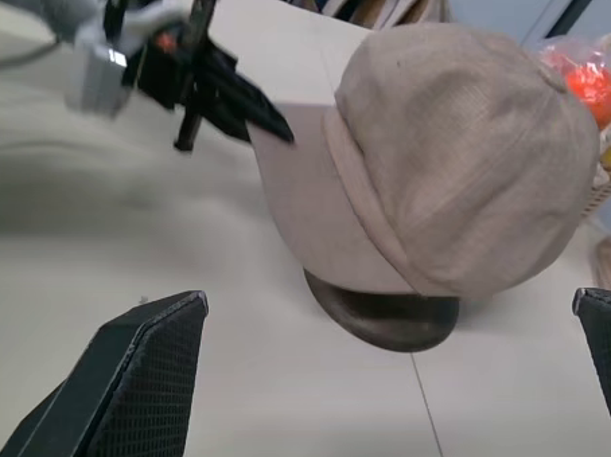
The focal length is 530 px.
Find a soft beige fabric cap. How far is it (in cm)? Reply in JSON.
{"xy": [444, 179], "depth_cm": 34.2}
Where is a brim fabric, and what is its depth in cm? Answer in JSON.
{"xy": [318, 225], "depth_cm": 38.1}
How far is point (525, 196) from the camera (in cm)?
34.4
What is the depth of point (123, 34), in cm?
30.8
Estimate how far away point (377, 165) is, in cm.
37.3
